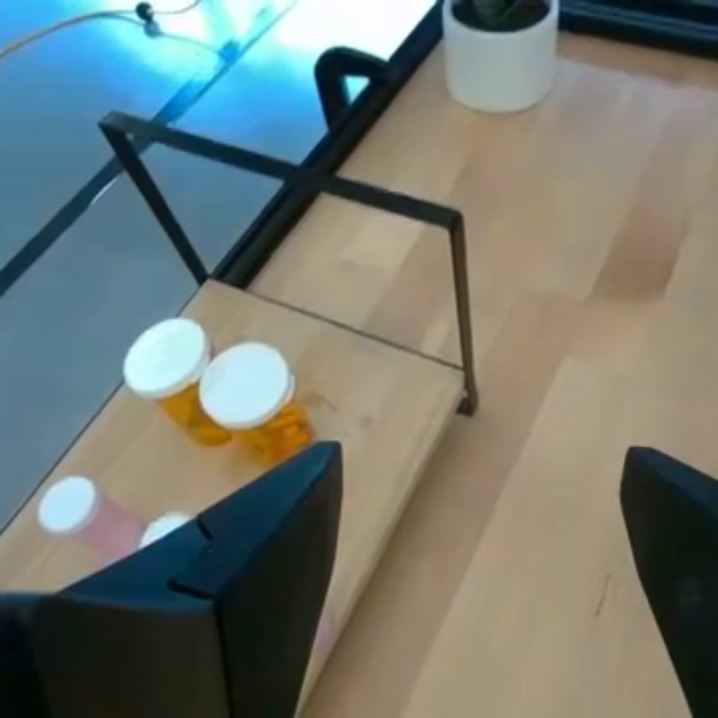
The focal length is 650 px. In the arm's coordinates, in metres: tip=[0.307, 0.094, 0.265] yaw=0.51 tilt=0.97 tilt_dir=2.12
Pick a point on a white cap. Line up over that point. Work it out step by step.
White cap: pixel (166, 359)
Going straight down, the gripper lands at: (478, 712)
Offset right in the image ≈ -0.152 m
Offset up in the image ≈ 0.144 m
Image right, in the arm's axes = (cos(yaw), sin(yaw)) = (cos(0.51), sin(0.51)) = (0.873, 0.488)
Image up, in the arm's axes = (-sin(yaw), cos(yaw)) = (-0.488, 0.873)
Move = offset right × image right + offset up × image up = -0.152 × (0.873, 0.488) + 0.144 × (-0.488, 0.873) = (-0.203, 0.052) m
New position = tip + move = (0.307, 0.094) + (-0.203, 0.052) = (0.104, 0.146) m
Length of the move = √((-0.203)² + 0.052²) = 0.210 m
Already lined up (within 0.02 m)? 0.210 ≥ 0.02, so no
